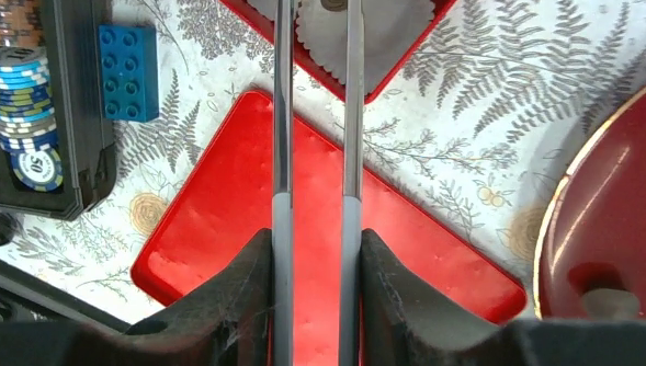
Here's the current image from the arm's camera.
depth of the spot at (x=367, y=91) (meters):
0.292
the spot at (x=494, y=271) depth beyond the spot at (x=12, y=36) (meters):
0.060
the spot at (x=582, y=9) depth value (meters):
0.274
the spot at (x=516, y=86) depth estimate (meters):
0.295
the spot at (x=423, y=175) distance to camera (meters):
0.326
